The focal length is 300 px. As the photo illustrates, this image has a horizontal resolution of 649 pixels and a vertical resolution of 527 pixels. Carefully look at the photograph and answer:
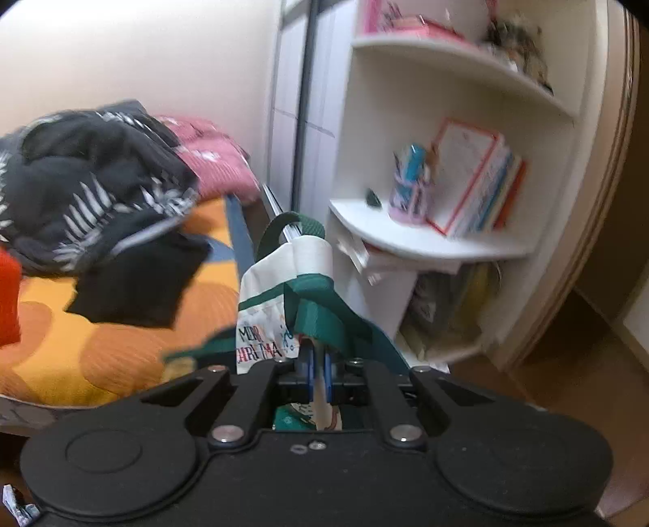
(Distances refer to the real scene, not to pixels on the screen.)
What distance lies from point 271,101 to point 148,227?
1.308 meters

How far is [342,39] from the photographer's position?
2.186 ft

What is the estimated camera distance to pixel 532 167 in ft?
2.124

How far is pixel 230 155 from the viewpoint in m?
1.025

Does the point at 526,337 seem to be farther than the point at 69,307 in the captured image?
Yes

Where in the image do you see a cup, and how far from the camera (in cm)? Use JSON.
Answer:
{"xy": [407, 190], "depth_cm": 64.5}

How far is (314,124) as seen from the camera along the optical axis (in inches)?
38.03

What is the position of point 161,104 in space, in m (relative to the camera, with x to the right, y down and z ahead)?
(-0.863, -0.933, 1.281)

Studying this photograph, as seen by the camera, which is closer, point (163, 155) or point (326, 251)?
point (326, 251)

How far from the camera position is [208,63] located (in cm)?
124.2

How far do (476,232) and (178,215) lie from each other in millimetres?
706

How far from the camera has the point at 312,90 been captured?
0.942 metres

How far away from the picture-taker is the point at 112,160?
467 millimetres

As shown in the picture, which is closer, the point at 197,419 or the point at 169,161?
the point at 197,419

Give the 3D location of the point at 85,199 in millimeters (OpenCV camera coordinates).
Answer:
(-468, -153, 453)

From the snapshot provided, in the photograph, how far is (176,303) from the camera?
0.408 m

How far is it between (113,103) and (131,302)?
1.521 m

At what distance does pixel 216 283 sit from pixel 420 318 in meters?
0.639

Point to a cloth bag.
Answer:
(283,292)
